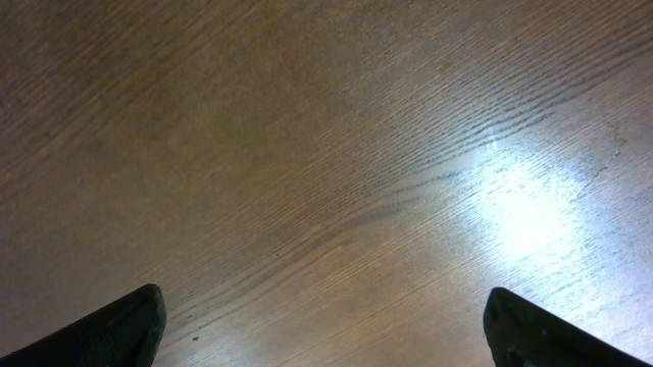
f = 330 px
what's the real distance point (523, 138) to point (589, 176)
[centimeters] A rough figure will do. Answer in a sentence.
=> The actual distance between point (523, 138) and point (589, 176) is close to 7cm.
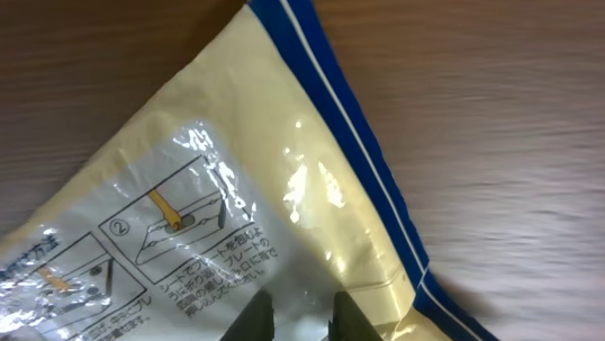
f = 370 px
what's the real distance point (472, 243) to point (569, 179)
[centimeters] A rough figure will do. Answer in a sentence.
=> The actual distance between point (472, 243) and point (569, 179) is close to 3cm.
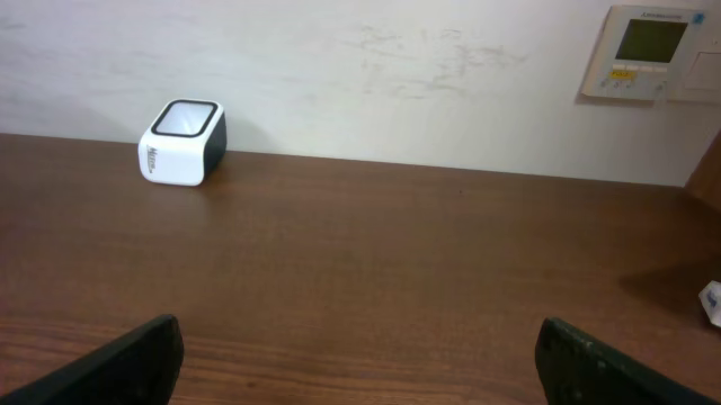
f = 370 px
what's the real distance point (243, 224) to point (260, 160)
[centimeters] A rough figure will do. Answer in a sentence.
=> The actual distance between point (243, 224) and point (260, 160) is close to 19cm.
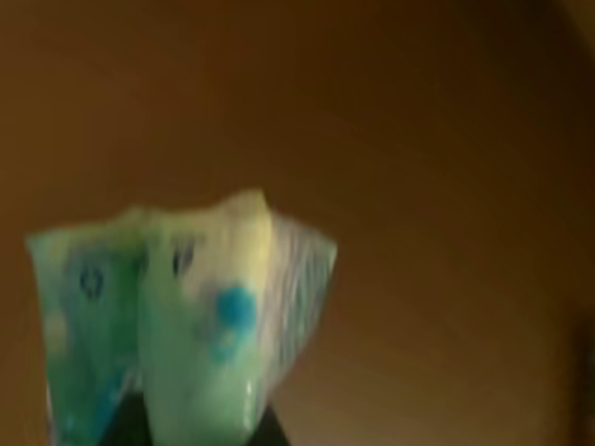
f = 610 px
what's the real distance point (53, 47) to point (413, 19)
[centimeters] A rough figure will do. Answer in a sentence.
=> The actual distance between point (53, 47) and point (413, 19) is close to 19cm.
